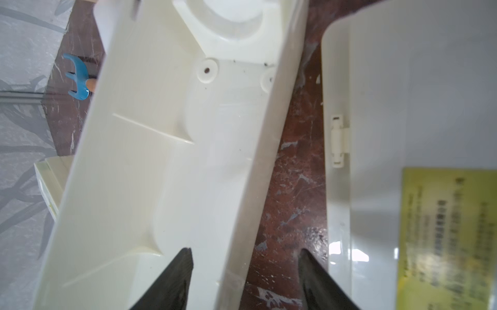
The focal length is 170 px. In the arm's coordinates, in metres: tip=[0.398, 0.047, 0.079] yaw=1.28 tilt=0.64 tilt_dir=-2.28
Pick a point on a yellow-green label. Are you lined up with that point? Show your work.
Yellow-green label: pixel (447, 244)
Where the gripper would land if lowered straight down: (289, 202)
Offset right in the image ≈ 0.083 m
Offset up in the image ≈ 0.018 m (as if seen from straight overhead; perspective puts the point's pixel below the landing spot)
Image right, in the arm's axes = (cos(yaw), sin(yaw)) = (cos(1.28), sin(1.28)) = (0.287, 0.958)
Image up, in the arm's axes = (-sin(yaw), cos(yaw)) = (-0.958, 0.287)
Move = offset right × image right + offset up × image up = 0.083 × (0.287, 0.958) + 0.018 × (-0.958, 0.287) = (0.007, 0.085) m
New position = tip + move = (0.398, 0.047) + (0.007, 0.085) = (0.405, 0.132) m
Length of the move = √(0.007² + 0.085²) = 0.085 m
Lined up (within 0.02 m)? 0.085 ≥ 0.02, so no
